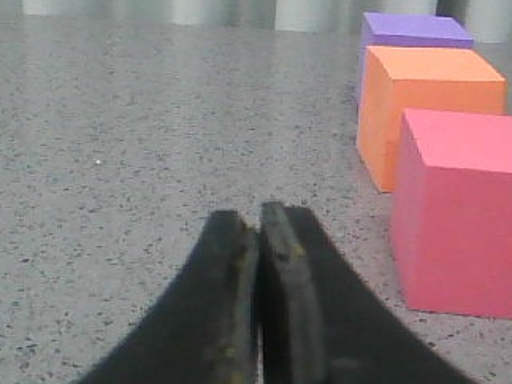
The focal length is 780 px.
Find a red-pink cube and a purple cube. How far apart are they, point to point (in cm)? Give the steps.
Red-pink cube: pixel (493, 194), depth ~ 28.1 cm
Purple cube: pixel (405, 30), depth ~ 48.0 cm
Gap in the image plane ~ 7.3 cm
Depth gap = 48.0 - 28.1 = 19.9 cm
Straight-line distance = sqrt(gap in the image plane**2 + depth gap**2) = sqrt(7.3**2 + 19.9**2) = 21.2 cm
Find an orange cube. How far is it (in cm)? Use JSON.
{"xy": [405, 78], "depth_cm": 37.6}
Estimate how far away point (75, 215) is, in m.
0.354
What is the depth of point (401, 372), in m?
0.073
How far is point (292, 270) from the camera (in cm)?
9.7
